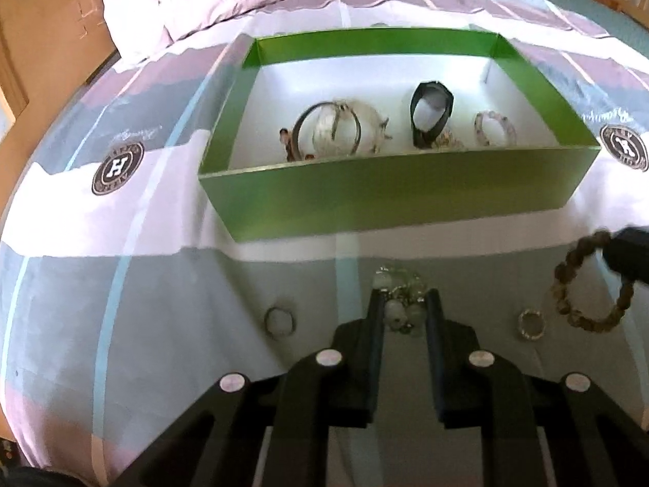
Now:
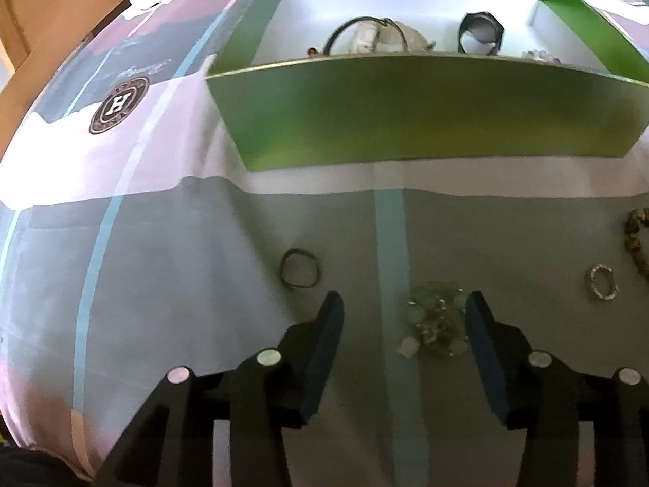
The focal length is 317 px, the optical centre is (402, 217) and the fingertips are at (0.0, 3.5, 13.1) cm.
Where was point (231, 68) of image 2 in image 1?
[216, 168]
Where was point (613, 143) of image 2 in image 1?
[549, 197]
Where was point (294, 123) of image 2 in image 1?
[270, 206]
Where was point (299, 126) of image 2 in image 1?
[274, 208]
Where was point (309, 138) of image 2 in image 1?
[282, 216]
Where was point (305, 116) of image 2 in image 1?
[279, 201]
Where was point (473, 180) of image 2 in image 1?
[418, 245]
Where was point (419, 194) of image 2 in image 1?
[372, 260]
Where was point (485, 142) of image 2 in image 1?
[426, 213]
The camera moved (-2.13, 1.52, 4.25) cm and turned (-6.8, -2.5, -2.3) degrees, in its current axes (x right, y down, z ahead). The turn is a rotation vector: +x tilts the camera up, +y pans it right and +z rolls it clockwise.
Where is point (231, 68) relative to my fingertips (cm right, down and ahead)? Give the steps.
Same point in image 1: (216, 168)
Lens distortion: too large to triangulate
Depth: about 13.6 cm
Right of the camera: about -9.0 cm
Down from the camera: about -7.9 cm
Offset = (right, down, depth) - fingertips = (-9.0, -7.9, 13.6) - (0.0, 3.5, 13.1) = (-9.0, -11.4, 0.5) cm
Between the fingers? no
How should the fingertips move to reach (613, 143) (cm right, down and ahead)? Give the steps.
Same point in image 1: (549, 197)
Lens distortion: too large to triangulate
Depth: about 18.5 cm
Right of the camera: about 15.0 cm
Down from the camera: about -5.3 cm
Offset = (right, down, depth) - fingertips = (15.0, -5.3, 18.5) - (0.0, 3.5, 13.1) = (15.0, -8.8, 5.4) cm
Between the fingers? no
